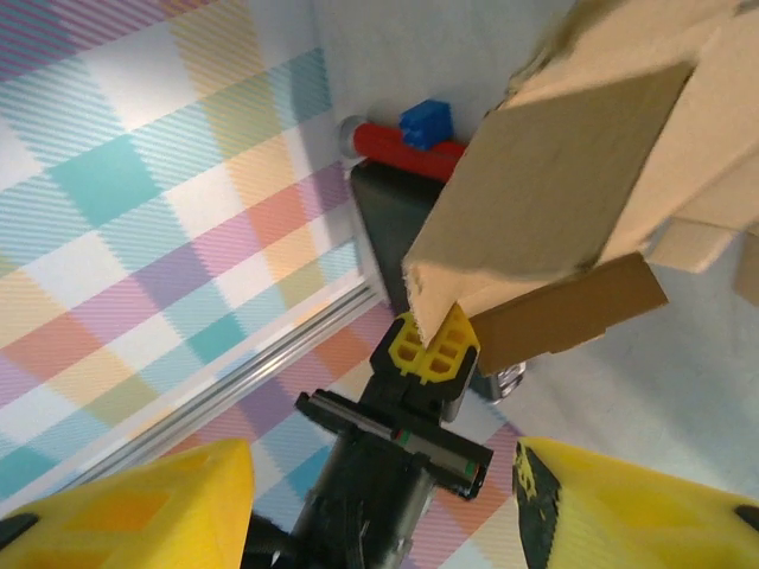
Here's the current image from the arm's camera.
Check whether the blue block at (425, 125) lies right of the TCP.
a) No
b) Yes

b)

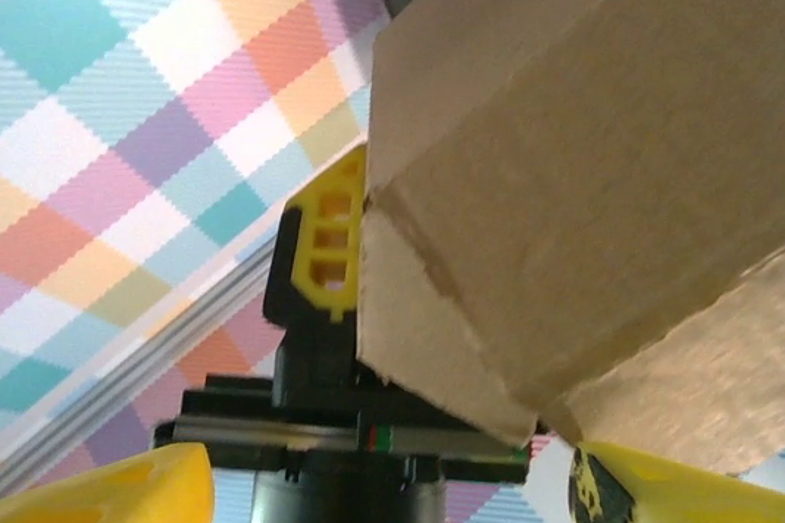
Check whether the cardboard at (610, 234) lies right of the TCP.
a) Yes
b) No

a)

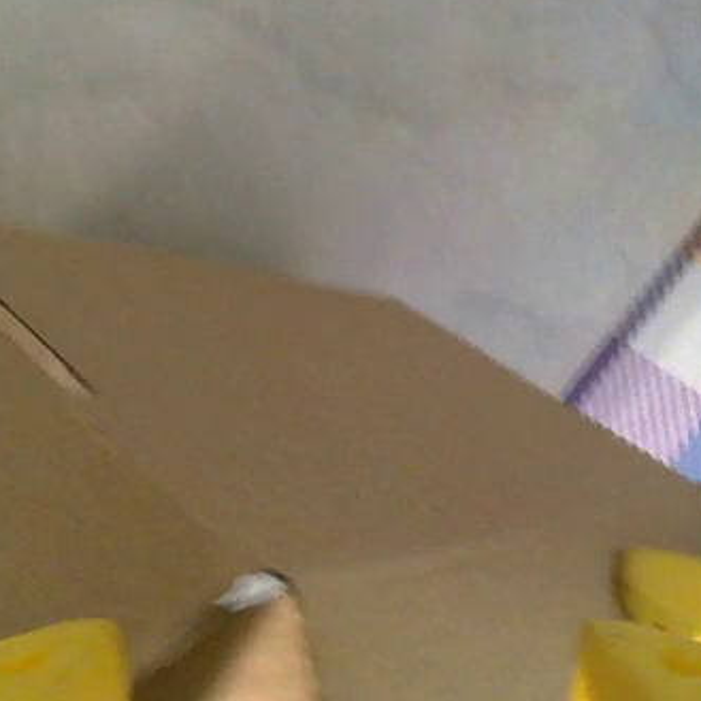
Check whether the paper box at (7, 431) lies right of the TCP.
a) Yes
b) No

b)

